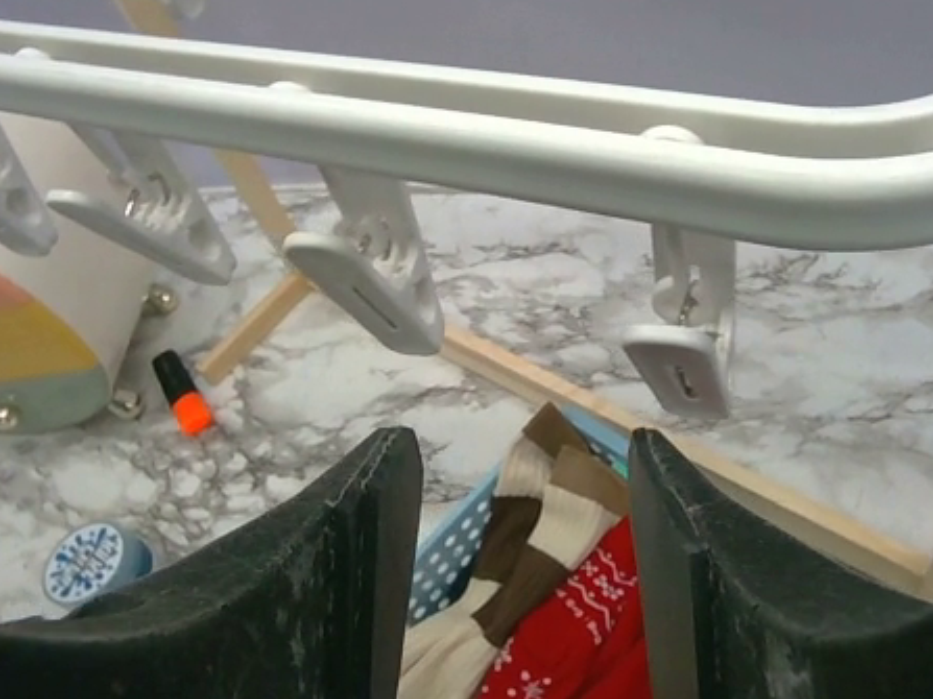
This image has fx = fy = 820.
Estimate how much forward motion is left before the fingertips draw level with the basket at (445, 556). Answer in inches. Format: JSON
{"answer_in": 6.1}
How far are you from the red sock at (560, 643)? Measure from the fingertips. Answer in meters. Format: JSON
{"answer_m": 0.366}
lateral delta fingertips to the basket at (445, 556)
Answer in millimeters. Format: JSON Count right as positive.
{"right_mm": -62}
